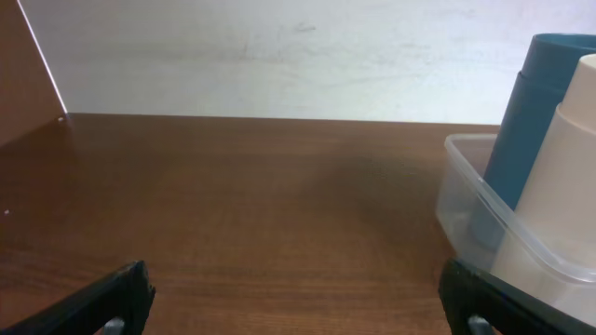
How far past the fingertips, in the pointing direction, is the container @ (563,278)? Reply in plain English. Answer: Measured along the approach axis, the fingertips are short of the container @ (563,278) by 7.2 centimeters.
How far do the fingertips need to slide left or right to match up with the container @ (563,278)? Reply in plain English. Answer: Lining my fingers up with the container @ (563,278) takes a sideways move of 17.2 centimeters right.
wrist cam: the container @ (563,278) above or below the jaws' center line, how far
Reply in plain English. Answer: In the gripper's frame, the container @ (563,278) sits relative to its pointing line, up or down, at 7.7 centimeters down.
